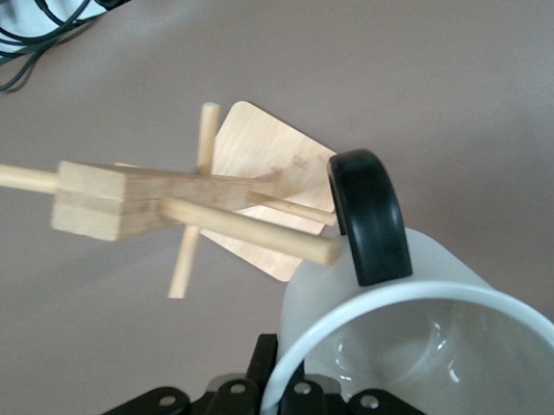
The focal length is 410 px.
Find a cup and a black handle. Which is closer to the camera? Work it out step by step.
Cup: pixel (432, 337), depth ≈ 20.3 cm
Black handle: pixel (362, 191), depth ≈ 12.0 cm
Compare the depths: 12.0 < 20.3
Closer to the camera: black handle
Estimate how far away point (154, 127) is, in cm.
48.3
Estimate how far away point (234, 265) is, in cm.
48.8
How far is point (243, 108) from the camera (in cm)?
46.0
